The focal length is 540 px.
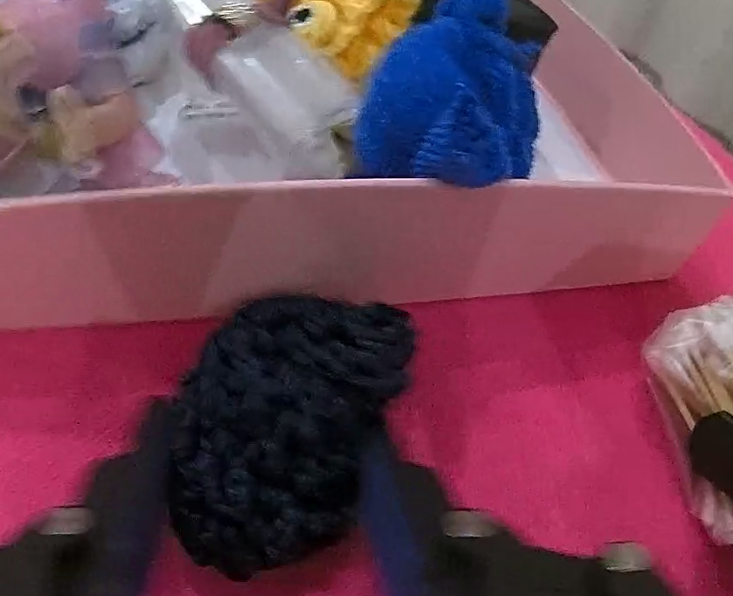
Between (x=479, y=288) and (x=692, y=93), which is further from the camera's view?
(x=692, y=93)

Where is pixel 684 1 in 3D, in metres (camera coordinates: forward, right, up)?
(0.822, 0.663, 0.559)

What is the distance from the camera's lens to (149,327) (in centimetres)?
12.7

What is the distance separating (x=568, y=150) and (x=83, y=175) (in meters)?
0.186

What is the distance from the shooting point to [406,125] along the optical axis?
11.7 centimetres

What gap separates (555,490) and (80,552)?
106mm

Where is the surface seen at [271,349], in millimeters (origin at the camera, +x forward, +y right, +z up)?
(113, -20, -11)

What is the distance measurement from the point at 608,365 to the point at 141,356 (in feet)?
0.425

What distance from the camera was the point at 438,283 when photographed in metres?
0.146

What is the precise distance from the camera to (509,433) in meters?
0.130

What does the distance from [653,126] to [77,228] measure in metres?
0.211

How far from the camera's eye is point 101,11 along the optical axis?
11.1 cm

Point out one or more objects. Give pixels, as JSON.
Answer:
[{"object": "pink box", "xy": [244, 248]}]

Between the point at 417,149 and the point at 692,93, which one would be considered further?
the point at 692,93

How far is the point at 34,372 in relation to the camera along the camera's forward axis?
11.1 cm

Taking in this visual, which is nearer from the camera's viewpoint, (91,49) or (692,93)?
(91,49)

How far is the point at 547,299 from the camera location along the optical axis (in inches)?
6.40

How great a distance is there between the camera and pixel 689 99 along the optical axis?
0.884m
